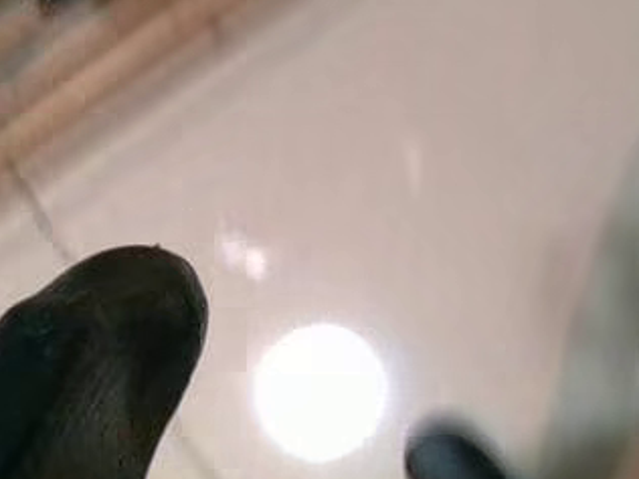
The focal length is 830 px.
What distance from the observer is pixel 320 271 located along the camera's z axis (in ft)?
2.216

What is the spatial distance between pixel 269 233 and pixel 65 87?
21.1cm

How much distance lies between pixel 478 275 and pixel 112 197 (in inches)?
12.33

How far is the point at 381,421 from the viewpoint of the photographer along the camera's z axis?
654 mm

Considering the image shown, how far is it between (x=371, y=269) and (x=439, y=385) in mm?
107

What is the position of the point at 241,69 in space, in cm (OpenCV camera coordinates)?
(-6.5, -14.4, 70.1)

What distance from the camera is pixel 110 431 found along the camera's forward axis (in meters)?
0.079

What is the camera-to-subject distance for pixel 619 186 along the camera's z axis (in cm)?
65.0

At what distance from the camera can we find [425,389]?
65.3cm

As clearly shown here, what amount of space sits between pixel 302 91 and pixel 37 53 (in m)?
0.214

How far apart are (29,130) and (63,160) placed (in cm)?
3.7

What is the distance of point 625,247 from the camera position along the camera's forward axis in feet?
2.105

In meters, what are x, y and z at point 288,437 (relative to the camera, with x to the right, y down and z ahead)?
(-0.024, 0.158, 0.669)

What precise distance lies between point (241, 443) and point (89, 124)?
0.299 metres

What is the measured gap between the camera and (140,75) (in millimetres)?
714

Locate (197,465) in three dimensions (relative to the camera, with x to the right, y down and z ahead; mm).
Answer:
(-97, 182, 679)

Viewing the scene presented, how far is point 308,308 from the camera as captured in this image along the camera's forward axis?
2.215 feet

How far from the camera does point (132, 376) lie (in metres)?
0.084
